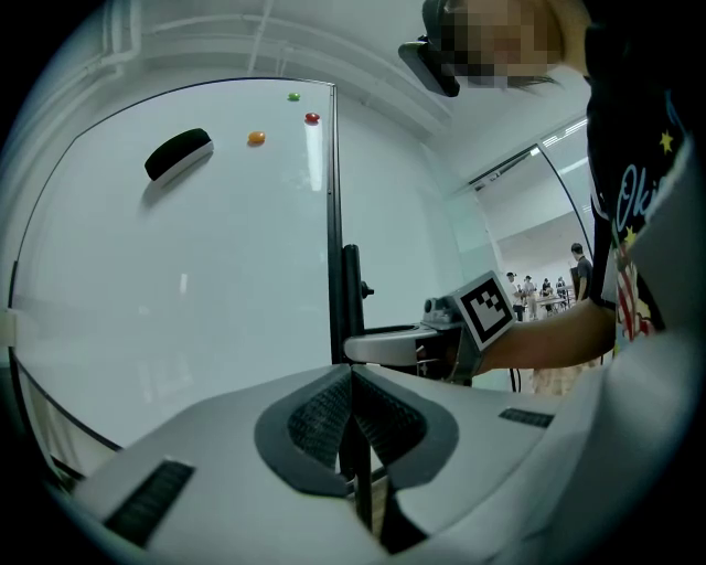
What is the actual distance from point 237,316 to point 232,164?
0.777 m

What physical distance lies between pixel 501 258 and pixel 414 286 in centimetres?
285.2

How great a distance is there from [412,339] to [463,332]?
5.3cm

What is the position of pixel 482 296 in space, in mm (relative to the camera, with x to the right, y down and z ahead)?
(134, 15, 147)

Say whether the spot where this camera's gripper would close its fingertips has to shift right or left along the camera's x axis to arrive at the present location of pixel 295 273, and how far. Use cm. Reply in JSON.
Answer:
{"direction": "left", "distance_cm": 26.5}

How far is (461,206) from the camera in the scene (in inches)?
48.79

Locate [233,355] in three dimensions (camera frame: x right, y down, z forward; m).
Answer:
(-0.453, 0.283, 0.520)

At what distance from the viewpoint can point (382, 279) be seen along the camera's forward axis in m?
0.951

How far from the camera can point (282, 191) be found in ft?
2.520

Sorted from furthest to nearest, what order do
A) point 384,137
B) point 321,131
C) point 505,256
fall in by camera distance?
point 505,256 > point 384,137 > point 321,131

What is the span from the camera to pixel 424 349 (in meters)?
0.154

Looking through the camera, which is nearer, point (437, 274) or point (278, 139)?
point (278, 139)

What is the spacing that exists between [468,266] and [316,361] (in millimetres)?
1172

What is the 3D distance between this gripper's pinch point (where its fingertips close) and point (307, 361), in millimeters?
642

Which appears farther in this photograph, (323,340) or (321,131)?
(321,131)

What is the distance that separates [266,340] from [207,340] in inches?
8.98

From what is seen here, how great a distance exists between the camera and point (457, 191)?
1.282m

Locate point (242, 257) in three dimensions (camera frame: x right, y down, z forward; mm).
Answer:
(-463, -99, 618)

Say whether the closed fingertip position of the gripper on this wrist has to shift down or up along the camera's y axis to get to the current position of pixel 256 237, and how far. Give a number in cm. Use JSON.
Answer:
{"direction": "up", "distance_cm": 24.6}

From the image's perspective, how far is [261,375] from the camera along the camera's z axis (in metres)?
0.551

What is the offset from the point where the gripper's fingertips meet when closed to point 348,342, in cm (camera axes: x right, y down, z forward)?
(-1.3, 1.2, 6.1)

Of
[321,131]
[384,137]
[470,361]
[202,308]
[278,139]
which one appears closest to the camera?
[470,361]

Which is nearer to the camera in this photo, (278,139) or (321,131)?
(278,139)

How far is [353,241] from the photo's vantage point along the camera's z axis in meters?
0.912

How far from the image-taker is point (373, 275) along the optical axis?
3.035 feet

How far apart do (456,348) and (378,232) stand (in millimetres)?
961

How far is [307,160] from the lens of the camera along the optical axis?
0.884 m
